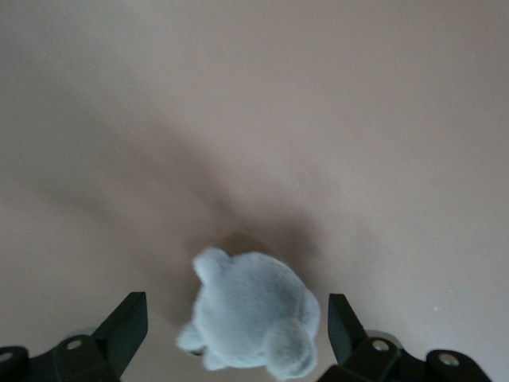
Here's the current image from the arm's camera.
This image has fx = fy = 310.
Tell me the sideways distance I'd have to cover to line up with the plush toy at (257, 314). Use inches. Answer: Right: 0.4 inches.
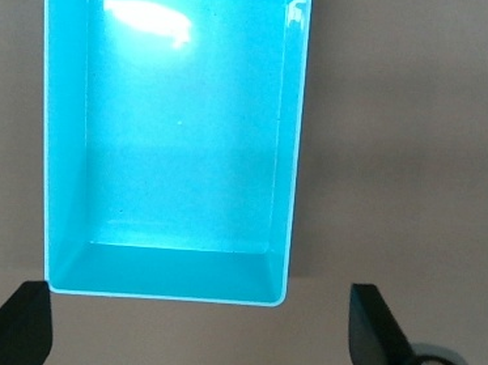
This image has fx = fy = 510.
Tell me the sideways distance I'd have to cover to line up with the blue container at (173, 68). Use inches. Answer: Left: 2.2 inches.
